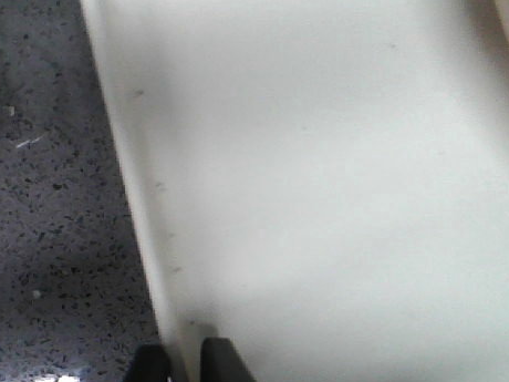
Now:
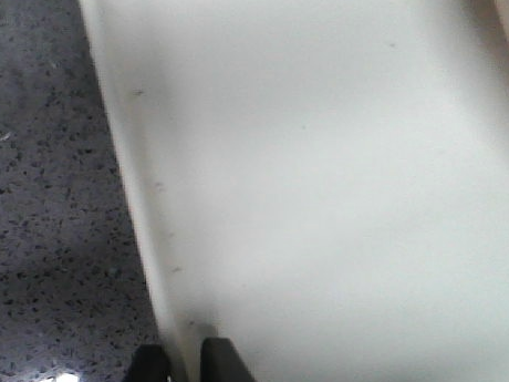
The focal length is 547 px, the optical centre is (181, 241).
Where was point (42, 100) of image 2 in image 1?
[99, 98]
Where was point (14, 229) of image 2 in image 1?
[69, 224]
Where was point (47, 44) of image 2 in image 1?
hidden
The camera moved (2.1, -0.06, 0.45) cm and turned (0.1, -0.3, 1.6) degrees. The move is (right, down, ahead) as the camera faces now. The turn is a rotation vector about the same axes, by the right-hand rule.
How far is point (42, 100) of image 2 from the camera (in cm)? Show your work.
Same point in image 1: (99, 98)
Lens distortion: small
With the camera's turn undone = (99, 98) rotated by (-0.1, 0.3, -1.6) degrees = (98, 101)
Shift in x = 98 - 42 = 56 px
Pixels from centre = 98 - 181 = -83 px
Depth = (focal length * move right - pixels from centre * move ahead) / shift = (547 * 2.1 - (-83) * 0.45) / 56 = (1148.7 - (-37.35)) / 56 = 1186.05 / 56 = 21.2 cm
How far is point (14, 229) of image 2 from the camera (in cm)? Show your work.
Same point in image 1: (69, 224)
Lens distortion: small
With the camera's turn undone = (69, 224) rotated by (-0.1, 0.3, -1.6) degrees = (72, 228)
Shift in x = 72 - 14 = 58 px
Pixels from centre = 72 - 181 = -109 px
Depth = (focal length * move right - pixels from centre * move ahead) / shift = (547 * 2.1 - (-109) * 0.45) / 58 = (1148.7 - (-49.05)) / 58 = 1197.75 / 58 = 20.7 cm
